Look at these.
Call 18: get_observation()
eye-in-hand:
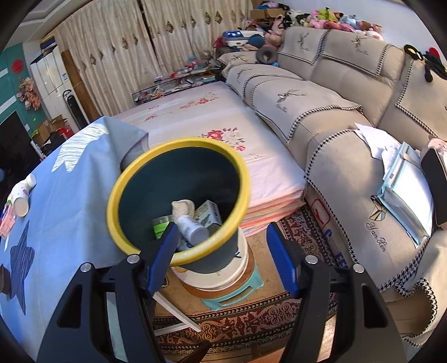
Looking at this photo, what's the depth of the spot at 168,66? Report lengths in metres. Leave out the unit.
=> 2.2
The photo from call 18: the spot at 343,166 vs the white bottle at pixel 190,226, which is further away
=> spot at 343,166
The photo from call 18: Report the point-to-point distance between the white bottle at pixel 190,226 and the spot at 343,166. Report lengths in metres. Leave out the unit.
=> 0.6
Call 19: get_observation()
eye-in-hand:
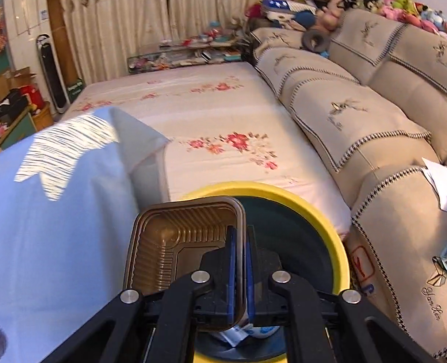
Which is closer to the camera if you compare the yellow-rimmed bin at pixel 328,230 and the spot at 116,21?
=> yellow-rimmed bin at pixel 328,230
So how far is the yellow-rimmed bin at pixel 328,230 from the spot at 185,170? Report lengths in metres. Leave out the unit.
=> 0.8
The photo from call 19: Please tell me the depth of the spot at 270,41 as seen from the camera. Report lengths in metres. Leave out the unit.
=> 1.6
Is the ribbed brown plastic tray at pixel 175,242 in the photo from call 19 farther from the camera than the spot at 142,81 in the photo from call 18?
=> No
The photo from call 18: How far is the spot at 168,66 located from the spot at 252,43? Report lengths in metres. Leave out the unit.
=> 1.4
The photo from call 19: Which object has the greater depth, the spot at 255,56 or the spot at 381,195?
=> spot at 255,56
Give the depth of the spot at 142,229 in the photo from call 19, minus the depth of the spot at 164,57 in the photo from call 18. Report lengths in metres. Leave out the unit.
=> -1.9
